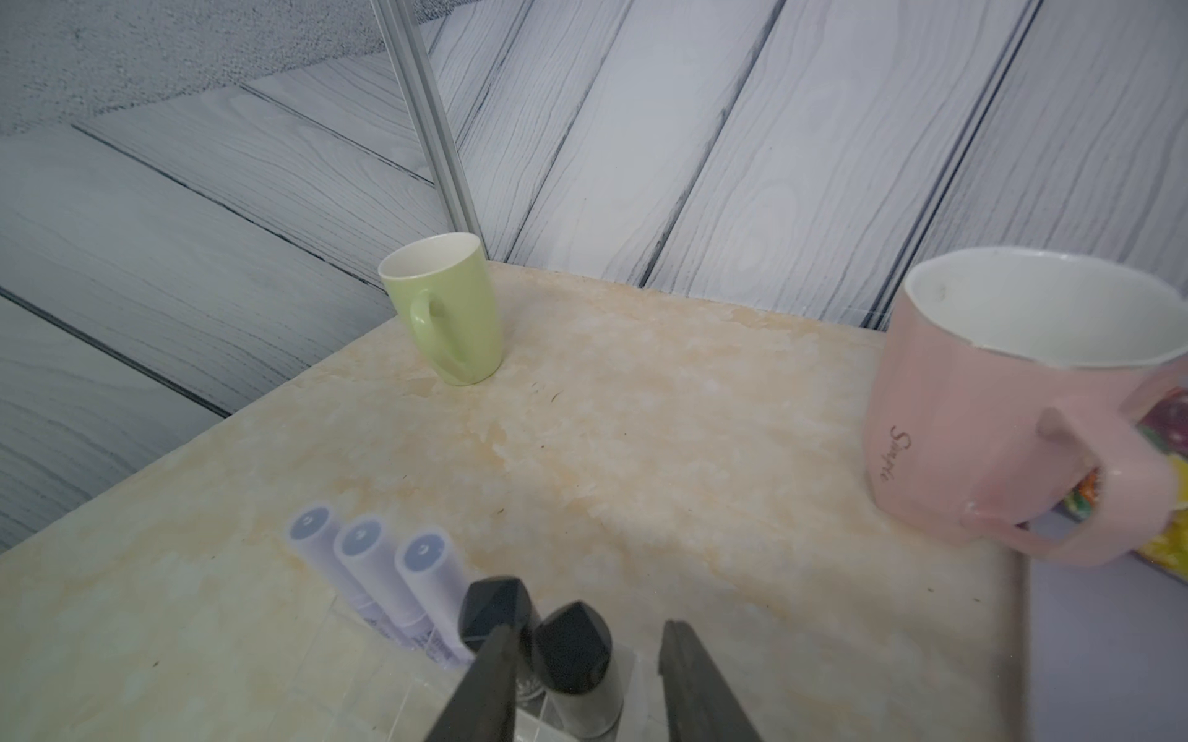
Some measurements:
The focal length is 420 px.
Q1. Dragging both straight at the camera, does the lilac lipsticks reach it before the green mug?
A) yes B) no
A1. A

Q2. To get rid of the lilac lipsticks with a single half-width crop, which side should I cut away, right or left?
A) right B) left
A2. B

